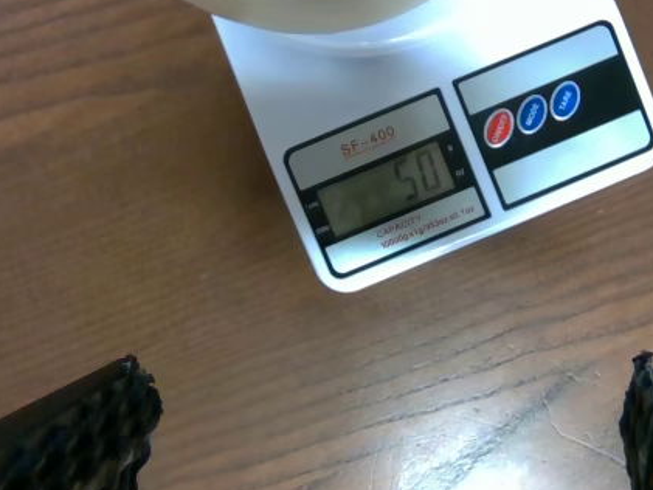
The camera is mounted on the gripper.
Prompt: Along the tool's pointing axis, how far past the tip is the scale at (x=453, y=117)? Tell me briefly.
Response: Roughly 125 millimetres.

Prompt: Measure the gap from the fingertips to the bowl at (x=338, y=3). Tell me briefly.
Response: 97 millimetres.

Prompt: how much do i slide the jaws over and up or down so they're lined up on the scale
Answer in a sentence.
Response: Shift it 24 millimetres right and 21 millimetres up.

